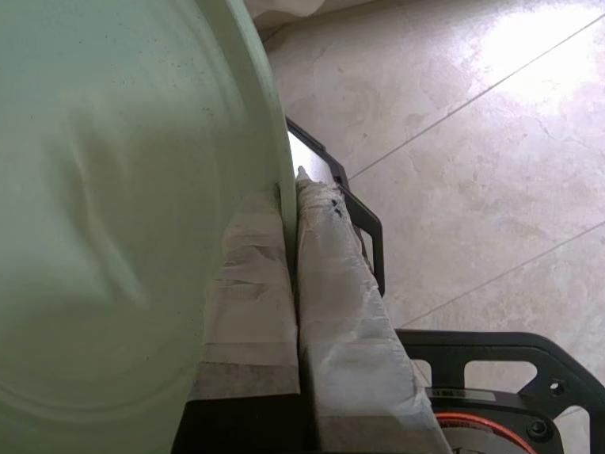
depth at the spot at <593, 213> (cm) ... 99.7
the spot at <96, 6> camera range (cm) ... 14.2
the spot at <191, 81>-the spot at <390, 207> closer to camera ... spot at <191, 81>
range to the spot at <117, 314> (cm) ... 17.8
